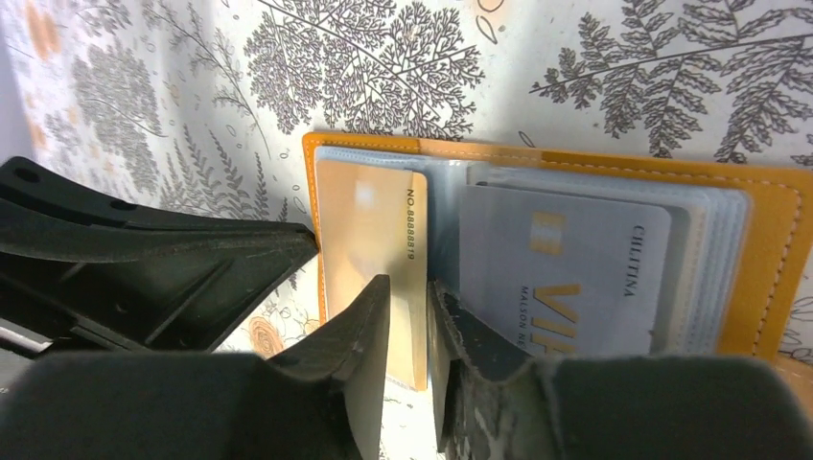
What lateral correction lines the TCP up with the card holder located at (769, 261)?
right by 7.9cm
Are the gripper fingertips closer than 7.9cm to the gold card located at (371, 196)? True or false?
true
